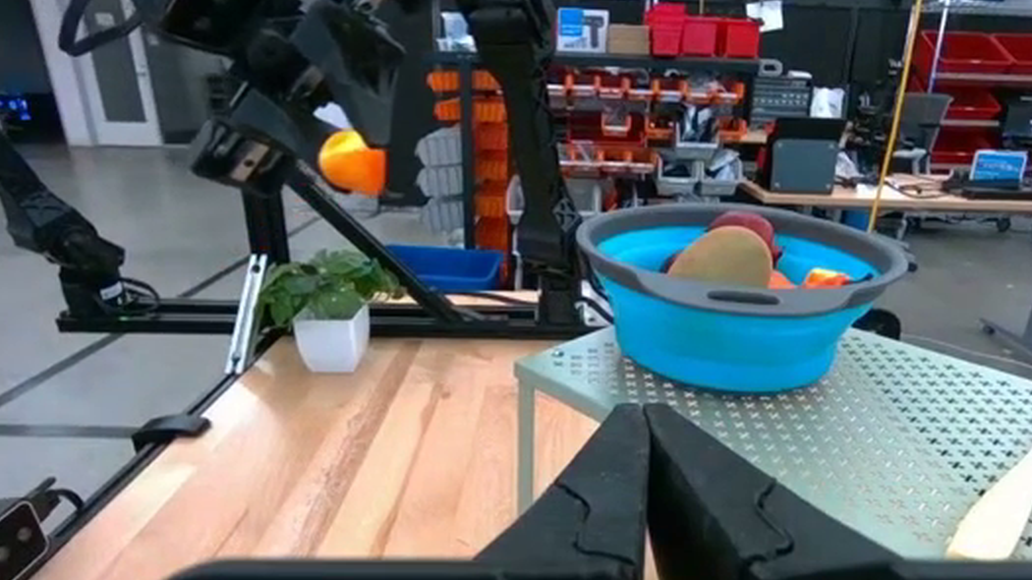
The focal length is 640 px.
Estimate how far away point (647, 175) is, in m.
2.42
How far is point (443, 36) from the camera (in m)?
2.85
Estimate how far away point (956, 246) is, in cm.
480.2
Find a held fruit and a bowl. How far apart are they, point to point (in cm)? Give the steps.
Held fruit: at (350, 160), depth ≈ 32.5 cm
Bowl: at (751, 317), depth ≈ 31.8 cm
Difference in the image plane ≈ 21.8 cm
Depth difference = 32.5 - 31.8 = 0.7 cm
Distance = √(difference in the image plane² + depth difference²) = √(21.8² + 0.7²) = 21.8 cm
